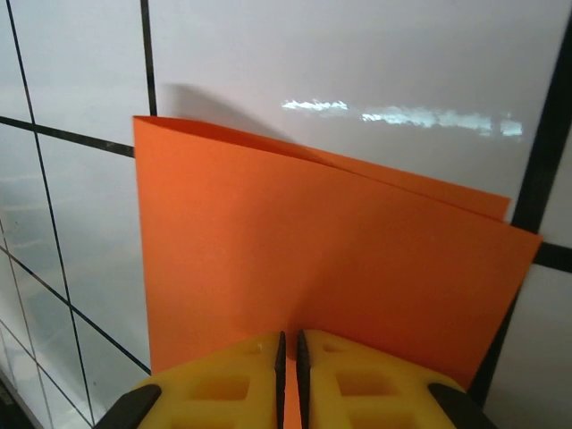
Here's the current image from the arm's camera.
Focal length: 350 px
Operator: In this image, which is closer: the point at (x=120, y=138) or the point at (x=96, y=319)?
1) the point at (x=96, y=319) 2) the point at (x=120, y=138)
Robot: 2
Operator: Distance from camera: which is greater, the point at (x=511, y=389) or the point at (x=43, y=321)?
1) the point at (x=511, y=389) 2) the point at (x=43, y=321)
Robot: 2
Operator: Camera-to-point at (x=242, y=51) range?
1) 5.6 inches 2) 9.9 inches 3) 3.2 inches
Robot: 3
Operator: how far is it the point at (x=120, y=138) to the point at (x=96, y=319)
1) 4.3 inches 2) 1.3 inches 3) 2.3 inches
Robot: 1
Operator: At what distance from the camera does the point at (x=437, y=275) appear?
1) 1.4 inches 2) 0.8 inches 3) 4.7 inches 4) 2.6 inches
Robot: 4
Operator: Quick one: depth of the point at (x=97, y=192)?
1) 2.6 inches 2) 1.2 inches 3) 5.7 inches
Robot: 3
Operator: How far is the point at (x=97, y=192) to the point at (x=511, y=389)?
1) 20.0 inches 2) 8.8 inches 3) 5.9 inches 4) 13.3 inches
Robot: 3
